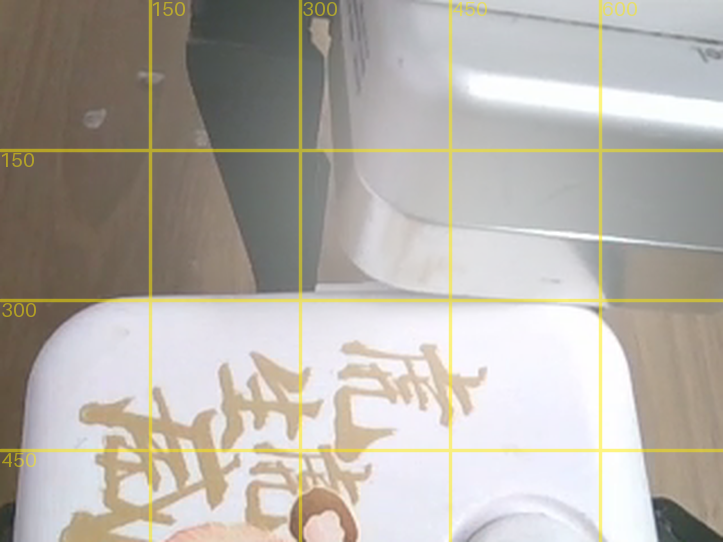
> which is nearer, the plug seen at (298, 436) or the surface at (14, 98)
The plug seen at (298, 436)
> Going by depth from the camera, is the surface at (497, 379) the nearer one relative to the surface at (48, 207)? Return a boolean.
True
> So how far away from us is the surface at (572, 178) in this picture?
~7.2cm
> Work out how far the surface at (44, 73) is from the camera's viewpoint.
~26.0cm
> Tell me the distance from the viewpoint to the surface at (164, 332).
~8.0cm
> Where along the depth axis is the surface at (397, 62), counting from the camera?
~6.9cm
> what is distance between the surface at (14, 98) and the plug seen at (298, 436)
~21.2cm
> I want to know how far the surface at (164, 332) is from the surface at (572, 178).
~3.8cm
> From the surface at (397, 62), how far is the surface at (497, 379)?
~3.0cm
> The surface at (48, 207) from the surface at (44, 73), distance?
~4.7cm
